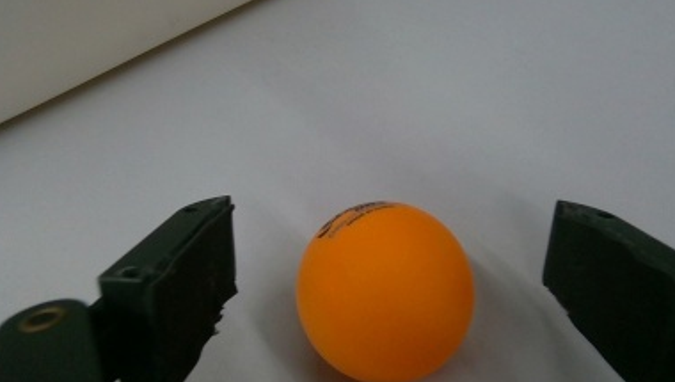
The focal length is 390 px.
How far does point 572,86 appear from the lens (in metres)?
0.149

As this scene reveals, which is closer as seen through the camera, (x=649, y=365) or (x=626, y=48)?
(x=649, y=365)

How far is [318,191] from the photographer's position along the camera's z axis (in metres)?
0.131

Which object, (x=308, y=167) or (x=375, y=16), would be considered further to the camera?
(x=375, y=16)

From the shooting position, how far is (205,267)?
0.245ft

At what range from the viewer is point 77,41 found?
0.148 meters

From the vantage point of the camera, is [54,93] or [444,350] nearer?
[444,350]

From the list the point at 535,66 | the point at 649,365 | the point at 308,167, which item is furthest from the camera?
the point at 535,66

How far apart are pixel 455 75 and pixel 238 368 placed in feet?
0.437

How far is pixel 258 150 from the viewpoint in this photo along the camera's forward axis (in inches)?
5.68

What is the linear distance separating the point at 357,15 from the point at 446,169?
102 millimetres

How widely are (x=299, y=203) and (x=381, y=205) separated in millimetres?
49

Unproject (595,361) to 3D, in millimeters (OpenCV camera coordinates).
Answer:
(65, 43, 94)

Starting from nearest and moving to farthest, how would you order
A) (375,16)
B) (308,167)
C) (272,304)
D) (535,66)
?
1. (272,304)
2. (308,167)
3. (535,66)
4. (375,16)

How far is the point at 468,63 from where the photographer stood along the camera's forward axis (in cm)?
16.2

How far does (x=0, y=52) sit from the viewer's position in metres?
0.136

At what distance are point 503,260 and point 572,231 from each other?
3.4 centimetres

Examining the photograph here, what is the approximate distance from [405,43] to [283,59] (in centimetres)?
5.6

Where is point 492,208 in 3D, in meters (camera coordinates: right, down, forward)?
(0.049, 0.006, 0.121)

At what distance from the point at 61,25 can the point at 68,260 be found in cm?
8.5

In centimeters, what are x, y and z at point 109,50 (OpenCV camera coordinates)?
(-9.2, -5.7, 15.8)

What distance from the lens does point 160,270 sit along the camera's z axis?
0.061 m

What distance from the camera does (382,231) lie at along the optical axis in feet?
0.257
